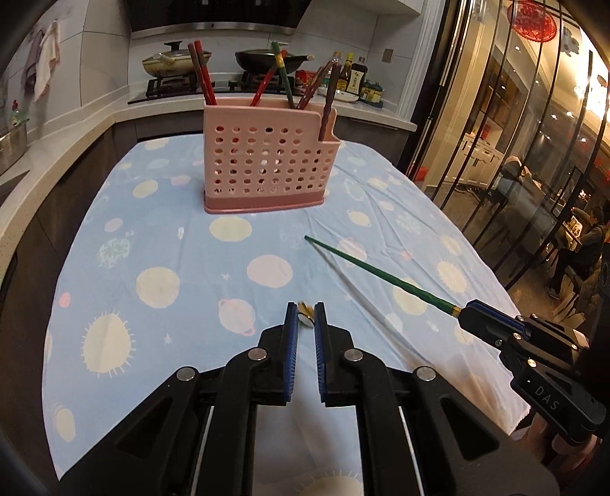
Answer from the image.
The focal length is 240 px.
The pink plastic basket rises 14.2 cm from the table.
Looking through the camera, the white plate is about 90.0 cm away.
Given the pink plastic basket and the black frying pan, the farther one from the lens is the black frying pan.
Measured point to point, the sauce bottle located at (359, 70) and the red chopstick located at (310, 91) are 103.8 cm apart.
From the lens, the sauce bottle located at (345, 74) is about 103.4 cm away.
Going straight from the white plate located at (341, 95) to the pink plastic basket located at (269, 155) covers 87.9 cm.
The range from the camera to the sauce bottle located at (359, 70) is 96.3 cm.
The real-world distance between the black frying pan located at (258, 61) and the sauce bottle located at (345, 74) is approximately 53.7 cm.
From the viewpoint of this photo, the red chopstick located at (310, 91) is 27.4 cm away.
